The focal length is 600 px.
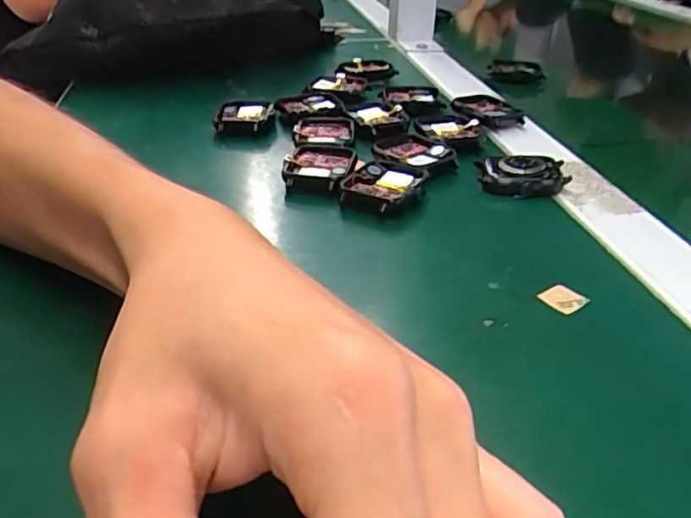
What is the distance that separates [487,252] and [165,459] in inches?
7.59

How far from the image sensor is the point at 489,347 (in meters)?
0.23

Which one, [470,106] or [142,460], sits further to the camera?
[470,106]

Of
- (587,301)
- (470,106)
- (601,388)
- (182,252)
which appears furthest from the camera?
(470,106)

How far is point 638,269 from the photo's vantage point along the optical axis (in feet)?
0.87

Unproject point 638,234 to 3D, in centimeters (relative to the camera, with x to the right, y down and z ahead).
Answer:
(14.2, -1.2, 29.0)

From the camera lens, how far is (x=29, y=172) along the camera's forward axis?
0.22 meters

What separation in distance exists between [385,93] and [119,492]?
0.37m

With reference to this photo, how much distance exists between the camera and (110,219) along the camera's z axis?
18.5cm

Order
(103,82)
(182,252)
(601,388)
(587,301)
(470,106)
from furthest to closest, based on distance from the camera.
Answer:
1. (103,82)
2. (470,106)
3. (587,301)
4. (601,388)
5. (182,252)

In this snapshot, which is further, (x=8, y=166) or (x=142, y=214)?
(x=8, y=166)

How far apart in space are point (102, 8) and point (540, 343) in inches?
16.03

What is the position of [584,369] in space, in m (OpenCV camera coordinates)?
(0.090, 0.041, 0.224)

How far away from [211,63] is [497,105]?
8.61 inches

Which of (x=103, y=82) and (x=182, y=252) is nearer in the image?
(x=182, y=252)

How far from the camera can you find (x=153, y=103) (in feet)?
1.46

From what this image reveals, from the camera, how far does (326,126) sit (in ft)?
1.26

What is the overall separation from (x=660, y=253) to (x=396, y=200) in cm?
12.4

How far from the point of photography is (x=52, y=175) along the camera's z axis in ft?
0.70

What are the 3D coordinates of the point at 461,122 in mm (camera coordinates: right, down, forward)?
(76, -89, 391)

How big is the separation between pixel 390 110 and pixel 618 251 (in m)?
0.19

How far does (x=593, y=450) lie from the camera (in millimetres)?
219

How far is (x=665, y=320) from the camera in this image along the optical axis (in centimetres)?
23.6
